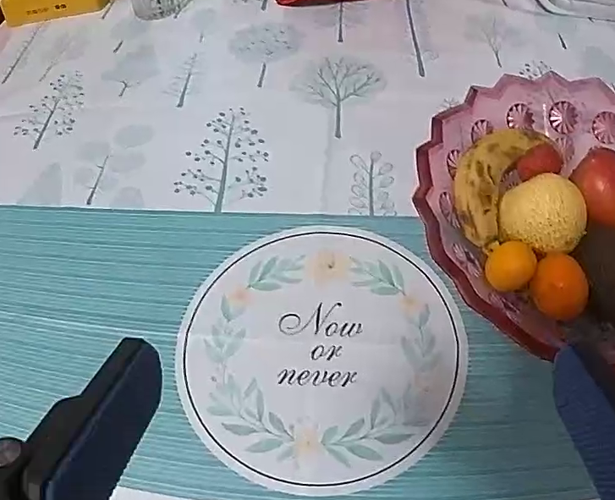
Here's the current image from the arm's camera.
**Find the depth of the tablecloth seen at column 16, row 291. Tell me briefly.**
Approximately 40.2 centimeters.

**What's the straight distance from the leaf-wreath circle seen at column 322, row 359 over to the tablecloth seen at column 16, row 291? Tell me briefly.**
Somewhere around 27.0 centimeters.

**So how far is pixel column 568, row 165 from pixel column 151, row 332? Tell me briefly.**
Roughly 36.9 centimeters in a straight line.

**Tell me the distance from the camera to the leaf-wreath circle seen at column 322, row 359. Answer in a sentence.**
I'd estimate 35.4 centimeters.

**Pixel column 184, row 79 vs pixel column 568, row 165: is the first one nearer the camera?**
No

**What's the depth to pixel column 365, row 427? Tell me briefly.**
Roughly 32.5 centimeters from the viewpoint.

